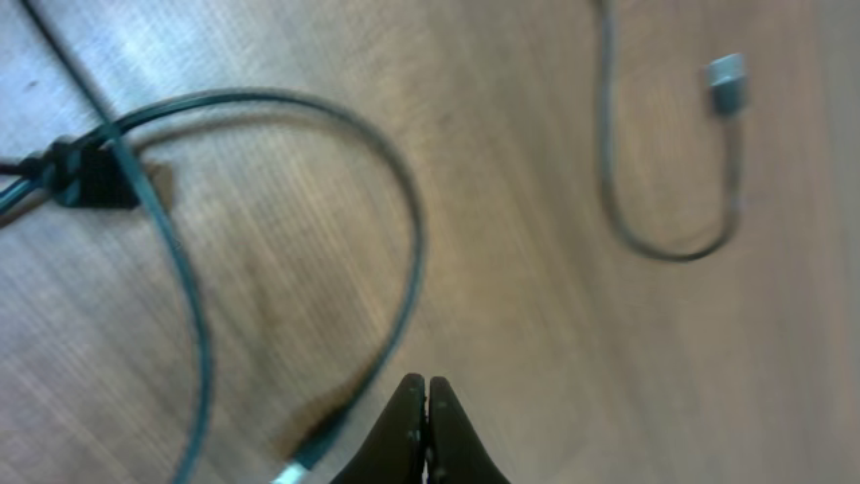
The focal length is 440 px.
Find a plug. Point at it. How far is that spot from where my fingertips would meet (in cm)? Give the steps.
Where the fingertips would meet: at (426, 397), depth ≈ 9.5 cm
Plug: at (727, 74), depth ≈ 23.3 cm
Forward = object depth - fingertip depth = 23.3 - 9.5 = 13.8 cm
Right of the fingertips ≈ 16.2 cm
Down from the fingertips ≈ -12.5 cm
Distance = sqrt(forward^2 + right^2 + down^2) = sqrt(13.8^2 + 16.2^2 + (-12.5)^2) = 24.7 cm
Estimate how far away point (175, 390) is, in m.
0.126
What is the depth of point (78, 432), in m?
0.116
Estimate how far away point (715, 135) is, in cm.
24.5
